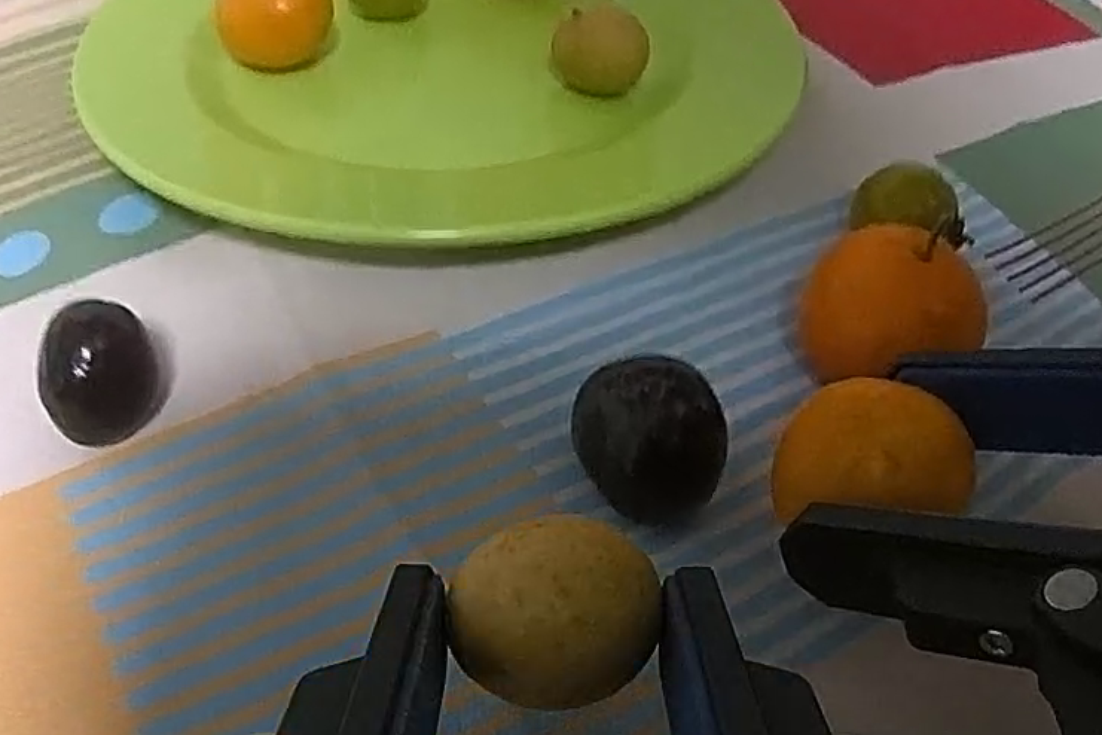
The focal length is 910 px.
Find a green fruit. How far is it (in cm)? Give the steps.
Location: (600, 46)
Edge pixels: (566, 16), (633, 84)
Apparent size = sqrt((633 - 566)**2 + (84 - 16)**2) = 95 px
Actual size ~ 2.7 cm
Depth = focal length * actual size / apparent size = 910 * 2.7 / 95 = 25.9 cm
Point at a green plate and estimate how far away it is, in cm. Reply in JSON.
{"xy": [433, 127], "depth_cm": 23.8}
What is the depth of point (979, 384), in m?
0.143
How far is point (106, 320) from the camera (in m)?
0.161
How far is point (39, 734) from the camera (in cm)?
12.7
